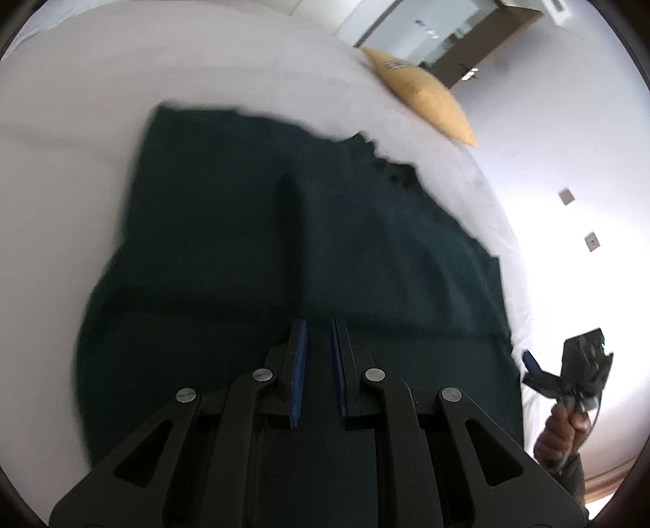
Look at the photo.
From the viewpoint of this photo, pixel (135,314) is 0.101 m away.
Seen from the camera, of pixel (420,297) and pixel (476,305) the further one is pixel (476,305).
The distance separating pixel (445,238) and pixel (147,81) is roughly 0.411 m.
In this image, the depth of pixel (445,238) is roughly 0.285 m.
Behind pixel (324,347), at a greater camera distance, sits pixel (147,81), by 0.035 m.
In camera coordinates, pixel (230,175) has a depth of 0.161 m.
The distance separating pixel (230,175) and pixel (324,347) is roughly 0.130 m.
